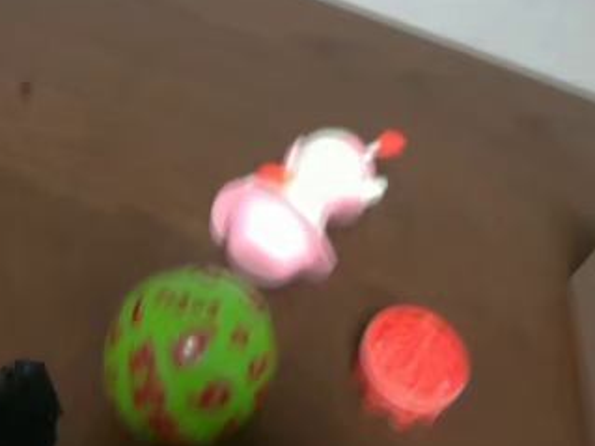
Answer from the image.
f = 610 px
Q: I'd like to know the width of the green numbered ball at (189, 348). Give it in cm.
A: 6.2 cm
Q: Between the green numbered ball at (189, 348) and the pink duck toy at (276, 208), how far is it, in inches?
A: 3.9 in
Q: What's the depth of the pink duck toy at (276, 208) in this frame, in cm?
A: 29.4 cm
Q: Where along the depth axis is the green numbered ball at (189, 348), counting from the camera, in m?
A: 0.210 m
